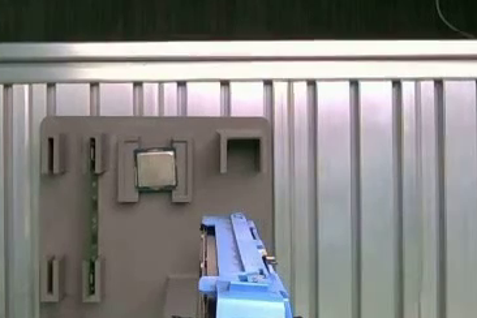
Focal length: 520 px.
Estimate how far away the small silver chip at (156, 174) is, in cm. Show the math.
Actual size ≈ 3.5 cm
Endpoints: (156, 149), (156, 189)
Apparent size = 189 - 149 = 40 px
Distance from the camera = focal length × actual size / apparent size = 520 × 3.5 / 40 = 45.5 cm
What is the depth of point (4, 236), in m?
0.466
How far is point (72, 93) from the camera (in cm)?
47.0
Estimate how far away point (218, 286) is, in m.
0.140
